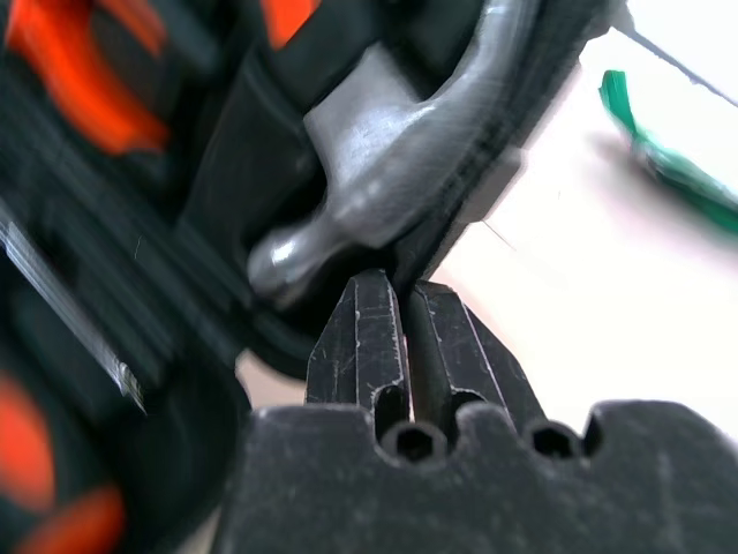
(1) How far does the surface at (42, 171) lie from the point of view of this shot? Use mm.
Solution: Around 155 millimeters.
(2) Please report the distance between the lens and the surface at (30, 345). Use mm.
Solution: Around 127 millimeters.
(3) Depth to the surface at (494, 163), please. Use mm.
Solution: Around 81 millimeters.
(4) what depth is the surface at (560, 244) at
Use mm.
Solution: Around 285 millimeters.
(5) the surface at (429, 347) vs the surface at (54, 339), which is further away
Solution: The surface at (54, 339).
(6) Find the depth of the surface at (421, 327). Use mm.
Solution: Around 82 millimeters.
